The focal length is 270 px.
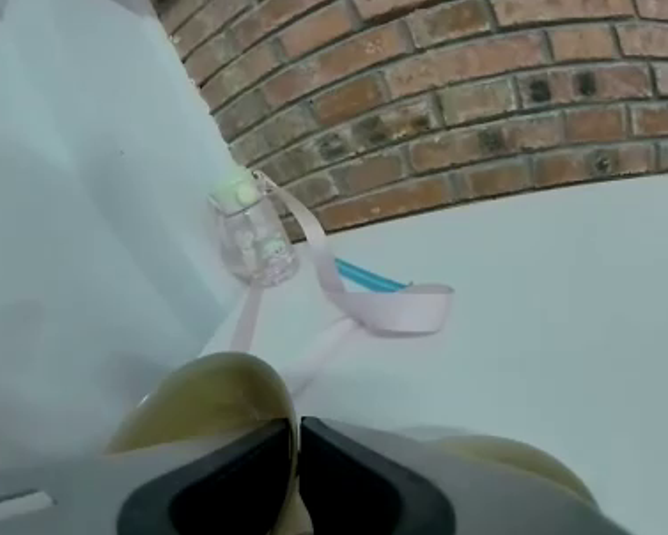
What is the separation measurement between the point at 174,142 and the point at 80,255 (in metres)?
0.25

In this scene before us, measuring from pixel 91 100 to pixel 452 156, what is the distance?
1.730 feet

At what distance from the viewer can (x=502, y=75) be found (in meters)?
0.31

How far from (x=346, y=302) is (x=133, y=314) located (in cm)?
40.0

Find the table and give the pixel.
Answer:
(619, 303)

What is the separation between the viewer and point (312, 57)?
0.35 m

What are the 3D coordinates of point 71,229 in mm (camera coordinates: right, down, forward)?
(-438, -75, 327)

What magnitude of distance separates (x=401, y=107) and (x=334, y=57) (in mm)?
122

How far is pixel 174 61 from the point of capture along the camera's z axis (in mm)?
370

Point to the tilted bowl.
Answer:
(199,397)

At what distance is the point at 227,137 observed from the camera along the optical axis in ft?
1.48

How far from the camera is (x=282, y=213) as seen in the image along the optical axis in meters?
0.49

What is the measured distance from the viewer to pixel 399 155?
0.41 meters

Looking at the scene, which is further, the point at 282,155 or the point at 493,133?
the point at 282,155

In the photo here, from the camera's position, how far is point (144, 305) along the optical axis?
0.41 metres

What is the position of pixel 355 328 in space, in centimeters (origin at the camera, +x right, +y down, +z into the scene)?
(2.2, 6.2, 26.9)

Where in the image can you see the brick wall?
(532,34)

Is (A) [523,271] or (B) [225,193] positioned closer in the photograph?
(A) [523,271]

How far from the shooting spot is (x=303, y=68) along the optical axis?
0.36m

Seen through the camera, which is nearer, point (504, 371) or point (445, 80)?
point (504, 371)
